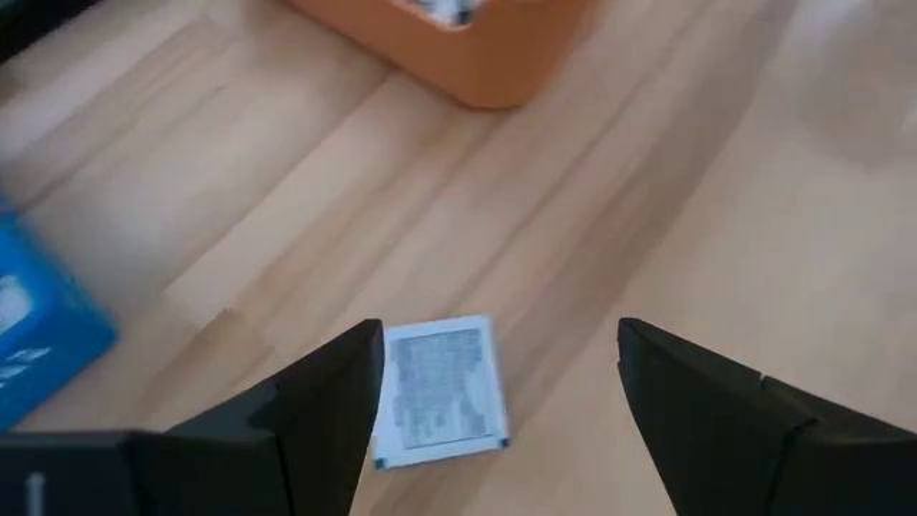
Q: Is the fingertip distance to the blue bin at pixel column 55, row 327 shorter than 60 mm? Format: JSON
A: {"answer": false}
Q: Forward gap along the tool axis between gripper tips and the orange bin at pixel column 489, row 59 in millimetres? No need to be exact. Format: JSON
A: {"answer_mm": 92}
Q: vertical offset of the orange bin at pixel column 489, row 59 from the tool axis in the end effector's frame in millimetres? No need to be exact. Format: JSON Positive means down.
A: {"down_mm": -68}
